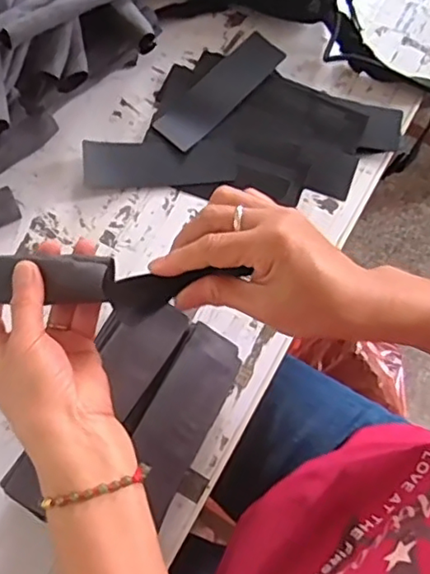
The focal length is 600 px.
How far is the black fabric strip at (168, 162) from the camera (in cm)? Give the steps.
Endpoints: (83, 164), (237, 164)
Actual span ~ 14.9 cm
Span in pixels = 237 - 83 = 154 px
Depth = focal length * actual span / span in pixels = 600 * 14.9 / 154 = 58.1 cm
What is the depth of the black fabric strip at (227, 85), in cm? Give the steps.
Endpoints: (167, 140), (270, 42)
Actual span ~ 14.2 cm
Span in pixels = sqrt((270 - 167)**2 + (140 - 42)**2) = 142 px
Depth = focal length * actual span / span in pixels = 600 * 14.2 / 142 = 60.0 cm
